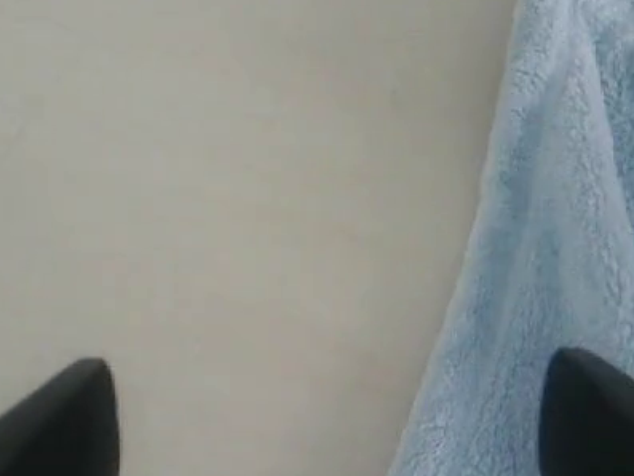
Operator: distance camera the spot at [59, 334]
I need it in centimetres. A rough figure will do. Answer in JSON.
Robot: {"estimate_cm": 29}
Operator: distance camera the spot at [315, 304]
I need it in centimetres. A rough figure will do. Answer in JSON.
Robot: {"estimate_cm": 28}
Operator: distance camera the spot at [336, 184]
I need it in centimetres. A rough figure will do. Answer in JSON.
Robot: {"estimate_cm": 29}
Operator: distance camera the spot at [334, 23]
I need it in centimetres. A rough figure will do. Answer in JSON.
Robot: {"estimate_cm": 30}
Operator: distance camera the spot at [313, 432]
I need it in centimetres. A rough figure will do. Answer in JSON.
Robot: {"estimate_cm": 27}
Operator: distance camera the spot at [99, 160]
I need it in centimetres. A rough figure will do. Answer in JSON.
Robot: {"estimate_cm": 30}
